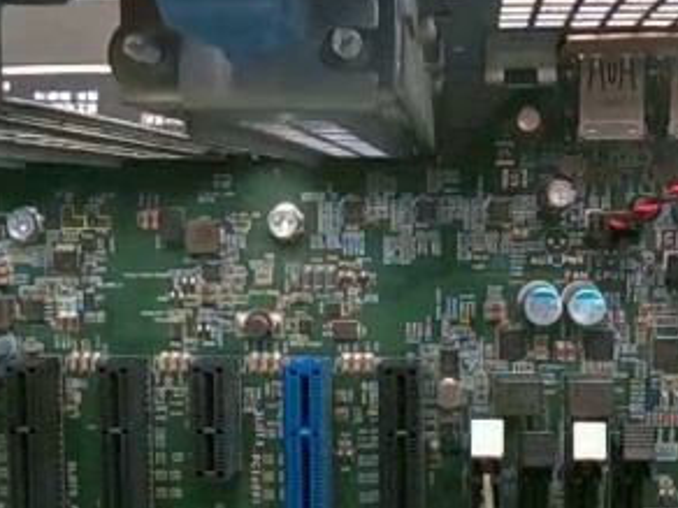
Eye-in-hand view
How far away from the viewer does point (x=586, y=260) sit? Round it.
8in
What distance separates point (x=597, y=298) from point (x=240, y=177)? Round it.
3in
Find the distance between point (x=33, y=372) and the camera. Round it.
8in
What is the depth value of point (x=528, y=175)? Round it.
8in
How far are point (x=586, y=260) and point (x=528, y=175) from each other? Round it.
1in
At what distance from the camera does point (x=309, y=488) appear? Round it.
8in
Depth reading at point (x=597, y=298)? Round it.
7in
